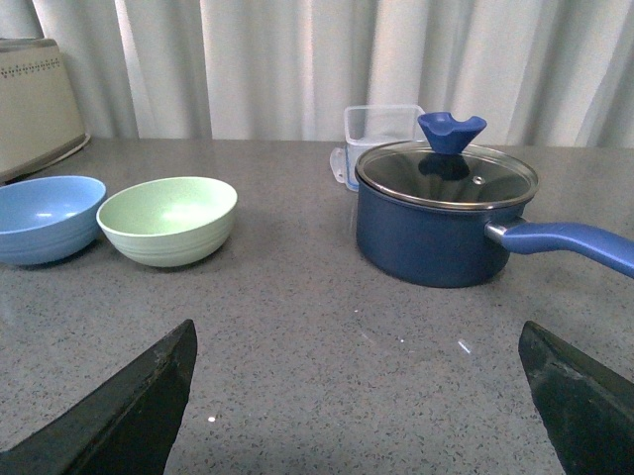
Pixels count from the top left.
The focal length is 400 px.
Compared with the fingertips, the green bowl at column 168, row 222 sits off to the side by 18 centimeters to the left.
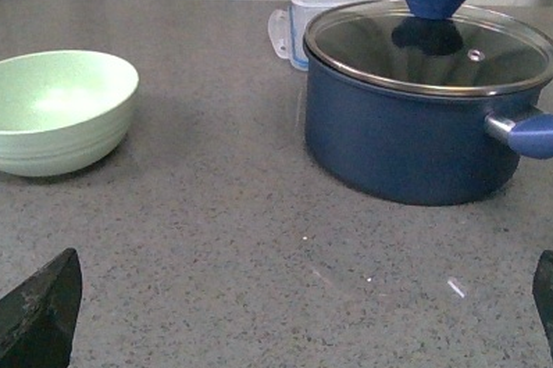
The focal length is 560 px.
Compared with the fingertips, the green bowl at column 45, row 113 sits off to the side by 18 centimeters to the left.
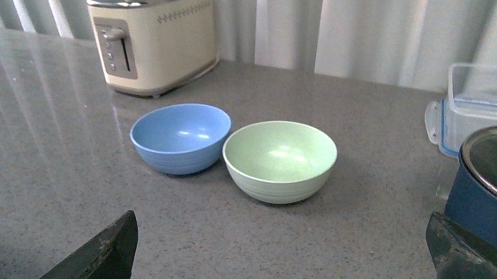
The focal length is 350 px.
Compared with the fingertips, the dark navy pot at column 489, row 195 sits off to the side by 20 centimeters to the right.
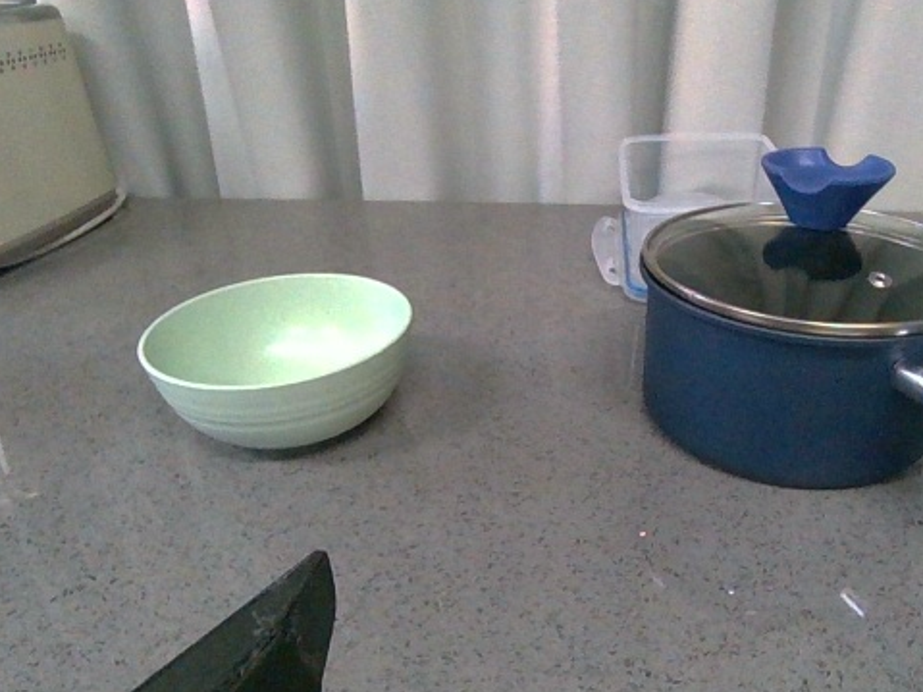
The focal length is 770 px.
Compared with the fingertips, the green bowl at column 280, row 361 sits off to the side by 18 centimeters to the left.
